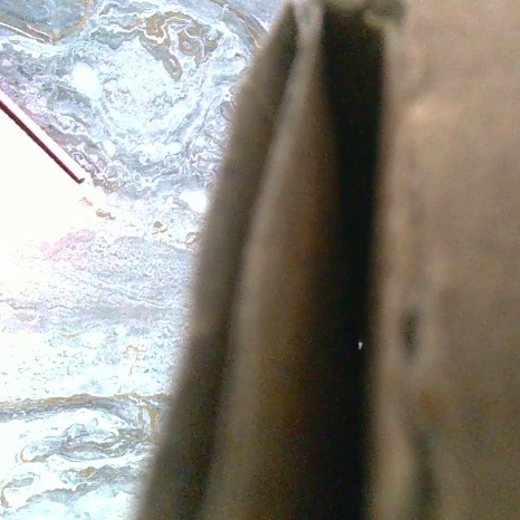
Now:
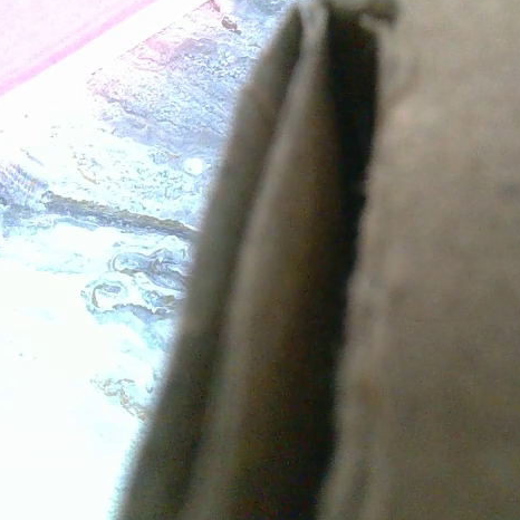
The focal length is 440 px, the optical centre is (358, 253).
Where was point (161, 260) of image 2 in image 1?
[74, 435]
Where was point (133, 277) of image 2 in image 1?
[45, 462]
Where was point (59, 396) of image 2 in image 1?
out of view
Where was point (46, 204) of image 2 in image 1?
out of view
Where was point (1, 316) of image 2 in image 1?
out of view
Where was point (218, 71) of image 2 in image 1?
[100, 253]
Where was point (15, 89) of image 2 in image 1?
out of view
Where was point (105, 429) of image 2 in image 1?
out of view
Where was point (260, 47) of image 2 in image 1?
[135, 226]
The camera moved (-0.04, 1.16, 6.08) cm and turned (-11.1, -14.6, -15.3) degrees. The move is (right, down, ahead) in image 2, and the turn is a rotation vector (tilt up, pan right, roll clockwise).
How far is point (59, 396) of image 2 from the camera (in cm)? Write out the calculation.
In image 1: out of view, so can't triangulate
Estimated depth ~ 28.1 cm
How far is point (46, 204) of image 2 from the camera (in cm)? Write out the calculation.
In image 1: out of view, so can't triangulate
Estimated depth ~ 25.8 cm
